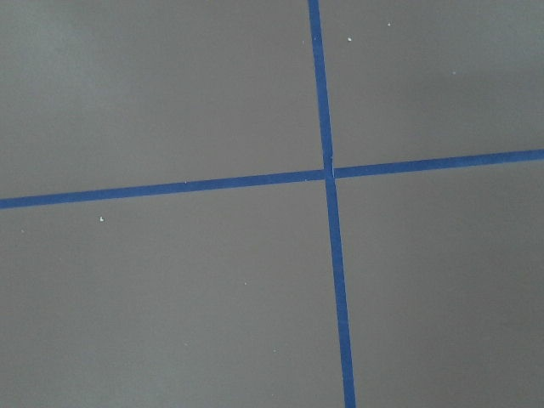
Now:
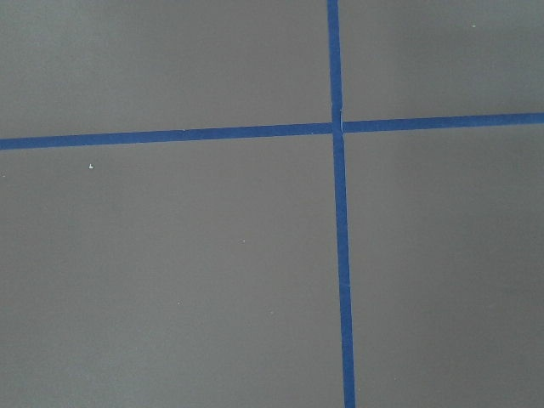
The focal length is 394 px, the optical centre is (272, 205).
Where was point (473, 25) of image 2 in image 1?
[453, 71]
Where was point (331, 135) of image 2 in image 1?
[323, 181]
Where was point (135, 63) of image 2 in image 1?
[139, 122]
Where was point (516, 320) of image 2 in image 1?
[512, 352]
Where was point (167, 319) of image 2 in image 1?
[176, 360]
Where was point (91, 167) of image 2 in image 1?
[102, 219]
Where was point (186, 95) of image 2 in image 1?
[187, 150]
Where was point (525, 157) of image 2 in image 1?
[511, 194]
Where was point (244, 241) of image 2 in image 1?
[246, 284]
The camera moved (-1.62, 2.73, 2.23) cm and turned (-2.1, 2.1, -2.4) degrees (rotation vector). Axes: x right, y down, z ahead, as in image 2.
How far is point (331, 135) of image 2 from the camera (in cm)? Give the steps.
In image 1: (323, 181)
Lens distortion: small
With the camera's turn undone = (323, 181) rotated by (2.1, -2.1, 2.4) degrees = (310, 168)
Shift in y = 168 - 135 = 33 px
Pixels from centre = 168 - 205 = -37 px
Depth = (focal length × move down - pixels from centre × move ahead) / shift = (394 × 2.73 - (-37) × 2.23) / 33 = (1075.62 - (-82.51)) / 33 = 1158.13 / 33 = 35.1 cm
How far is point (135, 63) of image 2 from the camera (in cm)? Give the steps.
In image 1: (139, 122)
Lens distortion: small
With the camera's turn undone = (139, 122) rotated by (2.1, -2.1, 2.4) degrees = (125, 100)
Shift in y = 100 - 63 = 37 px
Pixels from centre = 100 - 205 = -105 px
Depth = (focal length × move down - pixels from centre × move ahead) / shift = (394 × 2.73 - (-105) × 2.23) / 37 = (1075.62 - (-234.15)) / 37 = 1309.77 / 37 = 35.4 cm
